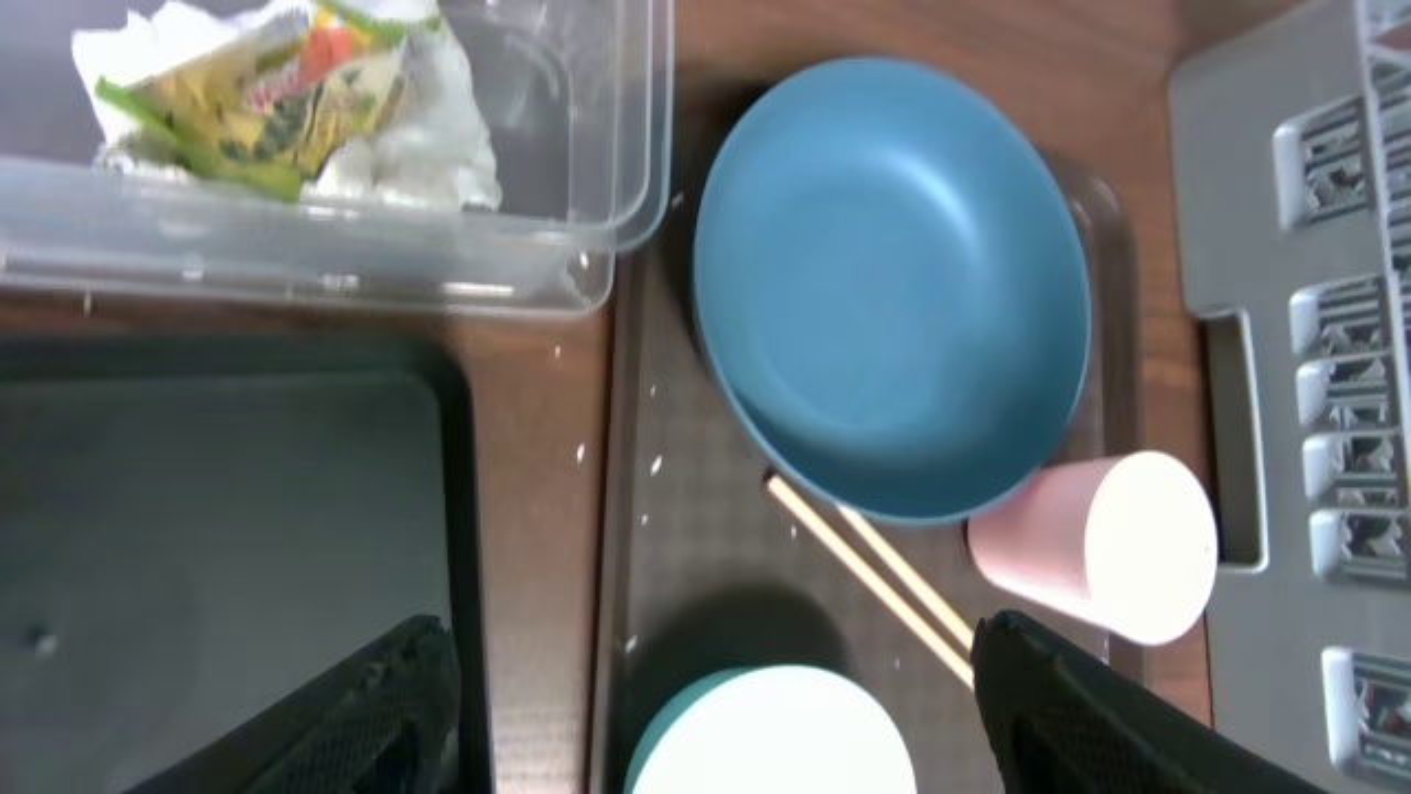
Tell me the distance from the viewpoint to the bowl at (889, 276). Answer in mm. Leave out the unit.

359

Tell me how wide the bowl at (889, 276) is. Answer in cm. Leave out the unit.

18.8

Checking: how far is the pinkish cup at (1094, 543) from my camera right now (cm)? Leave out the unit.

28.4

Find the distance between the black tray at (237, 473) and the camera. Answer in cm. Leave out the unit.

25.3

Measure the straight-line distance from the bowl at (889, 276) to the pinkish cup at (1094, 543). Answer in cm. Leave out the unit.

15.5

